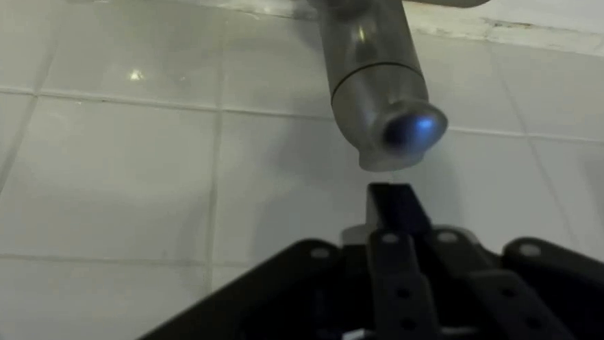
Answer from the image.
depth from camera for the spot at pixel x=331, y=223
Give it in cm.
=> About 29.0 cm
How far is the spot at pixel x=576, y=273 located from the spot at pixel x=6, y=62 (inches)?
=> About 13.0 in
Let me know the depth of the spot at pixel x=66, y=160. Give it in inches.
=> About 11.0 in
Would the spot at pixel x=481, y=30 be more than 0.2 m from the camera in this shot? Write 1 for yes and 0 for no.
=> 1
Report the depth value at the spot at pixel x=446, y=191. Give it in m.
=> About 0.321 m
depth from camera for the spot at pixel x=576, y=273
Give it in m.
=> About 0.111 m
